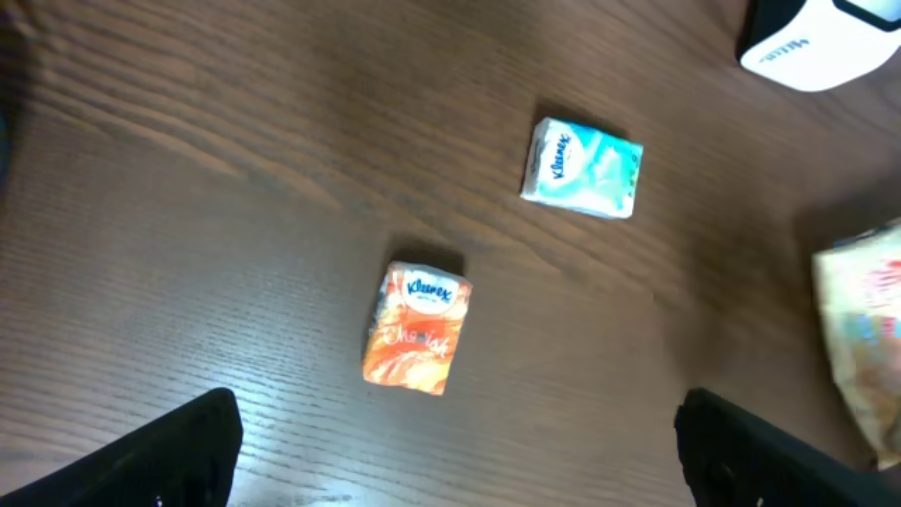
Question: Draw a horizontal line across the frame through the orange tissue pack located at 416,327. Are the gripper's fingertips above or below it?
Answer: below

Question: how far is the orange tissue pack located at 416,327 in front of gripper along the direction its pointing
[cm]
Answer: 16.2 cm

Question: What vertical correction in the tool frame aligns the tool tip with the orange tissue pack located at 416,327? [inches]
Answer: 3.6 in down

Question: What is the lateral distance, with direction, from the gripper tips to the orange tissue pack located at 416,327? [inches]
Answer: 0.9 in left

